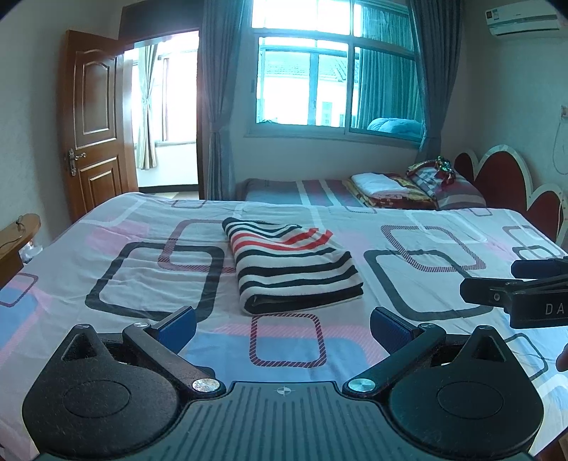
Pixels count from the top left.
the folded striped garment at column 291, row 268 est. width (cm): 21.7
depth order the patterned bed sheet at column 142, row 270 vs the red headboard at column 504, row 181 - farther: red headboard
